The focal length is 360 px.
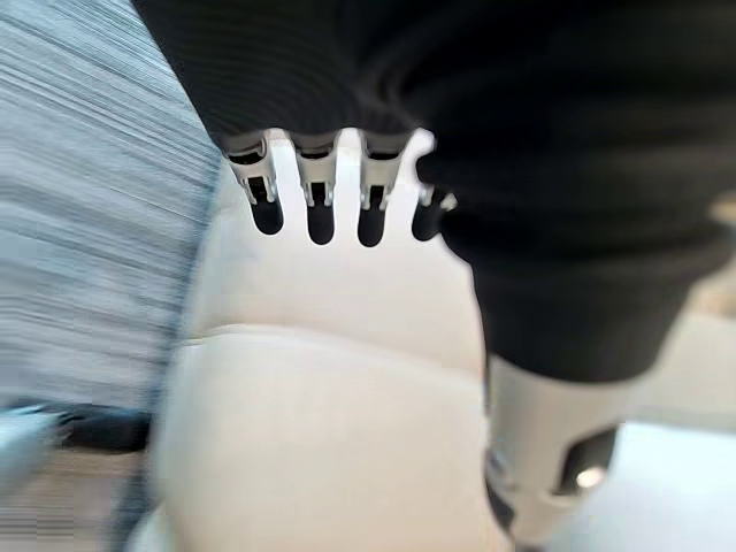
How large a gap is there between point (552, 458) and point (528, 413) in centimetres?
1.9

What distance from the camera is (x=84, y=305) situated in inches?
19.68

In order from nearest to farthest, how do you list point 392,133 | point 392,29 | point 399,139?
1. point 392,29
2. point 392,133
3. point 399,139

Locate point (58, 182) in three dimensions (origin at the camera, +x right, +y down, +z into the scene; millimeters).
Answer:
(-451, -164, 510)

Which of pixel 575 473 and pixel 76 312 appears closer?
pixel 575 473

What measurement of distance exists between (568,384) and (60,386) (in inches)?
24.01

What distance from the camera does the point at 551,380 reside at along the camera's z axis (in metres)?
0.074

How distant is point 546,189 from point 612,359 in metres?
0.037

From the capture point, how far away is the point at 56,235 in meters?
0.498

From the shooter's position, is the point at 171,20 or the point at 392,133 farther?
the point at 392,133

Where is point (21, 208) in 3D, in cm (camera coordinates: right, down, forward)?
(-47.9, -12.0, 48.3)

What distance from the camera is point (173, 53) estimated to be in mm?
71

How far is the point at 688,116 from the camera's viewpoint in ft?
0.153

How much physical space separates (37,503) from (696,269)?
0.658 metres

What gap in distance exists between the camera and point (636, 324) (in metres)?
0.064

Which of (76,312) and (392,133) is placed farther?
(76,312)

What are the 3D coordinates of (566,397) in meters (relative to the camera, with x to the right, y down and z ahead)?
(0.041, 0.021, 0.077)

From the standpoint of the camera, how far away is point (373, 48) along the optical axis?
0.196 feet

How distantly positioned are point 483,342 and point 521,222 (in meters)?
0.032

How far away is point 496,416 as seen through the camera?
90mm

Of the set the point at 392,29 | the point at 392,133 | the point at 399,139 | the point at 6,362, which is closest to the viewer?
the point at 392,29

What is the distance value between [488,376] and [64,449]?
1.949 ft

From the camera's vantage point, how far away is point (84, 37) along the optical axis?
0.559m
